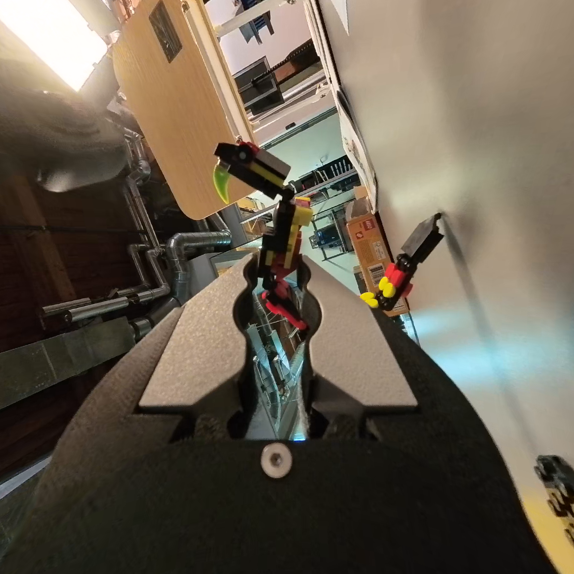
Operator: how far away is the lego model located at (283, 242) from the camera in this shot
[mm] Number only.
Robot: 126
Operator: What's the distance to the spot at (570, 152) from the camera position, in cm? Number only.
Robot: 5.0
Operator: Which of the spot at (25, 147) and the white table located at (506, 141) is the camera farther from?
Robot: spot at (25, 147)
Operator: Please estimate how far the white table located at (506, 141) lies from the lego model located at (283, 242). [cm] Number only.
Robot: 8.4
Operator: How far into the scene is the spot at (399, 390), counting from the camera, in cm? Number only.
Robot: 6.9
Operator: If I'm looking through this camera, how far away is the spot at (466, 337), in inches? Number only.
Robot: 6.0
